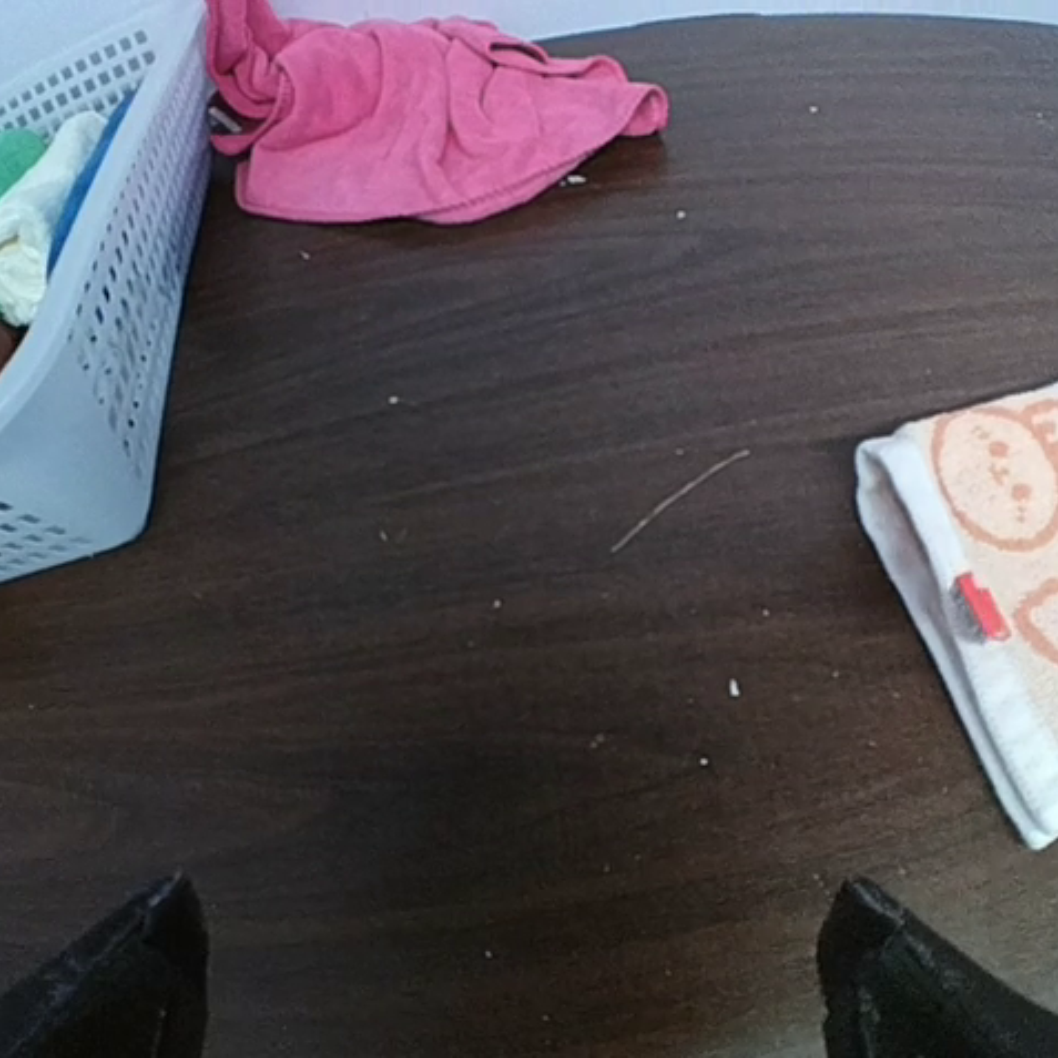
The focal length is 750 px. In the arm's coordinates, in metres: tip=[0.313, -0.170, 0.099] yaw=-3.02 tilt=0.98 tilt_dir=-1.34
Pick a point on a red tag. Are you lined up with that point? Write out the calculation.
Red tag: pixel (977, 597)
Going straight down, the gripper lands at: (567, 943)
Gap right in the picture ≈ 0.112 m
Gap up in the picture ≈ 0.075 m
Picture right, in the arm's axes = (cos(yaw), sin(yaw)) = (cos(-3.02), sin(-3.02)) = (-0.993, -0.121)
Picture up, in the arm's axes = (-sin(yaw), cos(yaw)) = (0.121, -0.993)
Move = gap right × picture right + gap up × picture up = 0.112 × (-0.993, -0.121) + 0.075 × (0.121, -0.993) = (-0.102, -0.088) m
New position = tip + move = (0.313, -0.170) + (-0.102, -0.088) = (0.211, -0.258) m
Distance to move = √((-0.102)² + (-0.088)²) = 0.135 m
Lined up (within 0.02 m)? 0.135 ≥ 0.02, so no
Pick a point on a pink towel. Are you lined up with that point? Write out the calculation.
Pink towel: pixel (438, 120)
Going straight down, the gripper lands at: (567, 943)
Gap right in the picture ≈ -0.045 m
Gap up in the picture ≈ 0.331 m
Picture right, in the arm's axes = (cos(yaw), sin(yaw)) = (cos(-3.02), sin(-3.02)) = (-0.993, -0.121)
Picture up, in the arm's axes = (-sin(yaw), cos(yaw)) = (0.121, -0.993)
Move = gap right × picture right + gap up × picture up = -0.045 × (-0.993, -0.121) + 0.331 × (0.121, -0.993) = (0.085, -0.323) m
New position = tip + move = (0.313, -0.170) + (0.085, -0.323) = (0.398, -0.493) m
Distance to move = √(0.085² + (-0.323)²) = 0.334 m
Lined up (within 0.02 m)? 0.334 ≥ 0.02, so no
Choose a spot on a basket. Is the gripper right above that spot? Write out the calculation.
Basket: pixel (34, 482)
Going straight down, the gripper lands at: (567, 943)
Gap right in the picture ≈ -0.148 m
Gap up in the picture ≈ 0.112 m
Picture right, in the arm's axes = (cos(yaw), sin(yaw)) = (cos(-3.02), sin(-3.02)) = (-0.993, -0.121)
Picture up, in the arm's axes = (-sin(yaw), cos(yaw)) = (0.121, -0.993)
Move = gap right × picture right + gap up × picture up = -0.148 × (-0.993, -0.121) + 0.112 × (0.121, -0.993) = (0.161, -0.093) m
New position = tip + move = (0.313, -0.170) + (0.161, -0.093) = (0.474, -0.263) m
Distance to move = √(0.161² + (-0.093)²) = 0.186 m
Lined up (within 0.02 m)? 0.186 ≥ 0.02, so no
